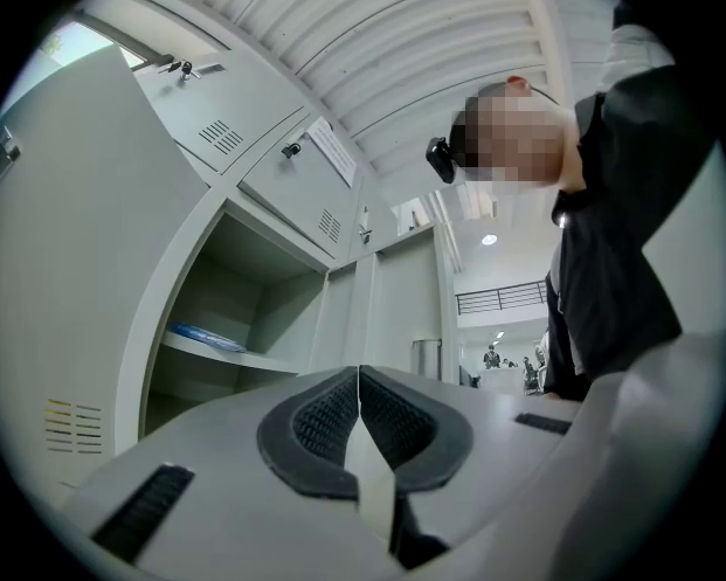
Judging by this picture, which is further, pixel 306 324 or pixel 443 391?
pixel 306 324

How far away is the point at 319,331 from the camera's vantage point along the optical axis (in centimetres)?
34.3

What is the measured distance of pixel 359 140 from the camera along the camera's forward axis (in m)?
1.34

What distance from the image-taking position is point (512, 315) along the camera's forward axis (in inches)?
195.29

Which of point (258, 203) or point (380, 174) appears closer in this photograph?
point (258, 203)

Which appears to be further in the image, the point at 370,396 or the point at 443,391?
the point at 370,396

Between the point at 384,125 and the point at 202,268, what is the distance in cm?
171.1

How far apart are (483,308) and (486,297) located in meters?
0.40

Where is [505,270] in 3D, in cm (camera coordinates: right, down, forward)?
(498.5, -66.8, 519.7)

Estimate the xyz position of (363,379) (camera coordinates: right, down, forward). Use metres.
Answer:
(0.000, 0.054, 0.101)

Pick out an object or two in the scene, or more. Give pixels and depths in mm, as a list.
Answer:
- white sheet [331, 150]: 442 mm

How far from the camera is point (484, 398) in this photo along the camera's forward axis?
0.208 ft

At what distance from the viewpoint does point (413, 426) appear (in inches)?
2.55

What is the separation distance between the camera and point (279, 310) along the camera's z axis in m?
0.50

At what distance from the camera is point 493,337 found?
520.9 centimetres

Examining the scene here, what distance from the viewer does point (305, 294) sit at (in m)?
0.45

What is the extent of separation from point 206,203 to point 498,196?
543.0 centimetres

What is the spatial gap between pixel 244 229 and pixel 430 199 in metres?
4.59
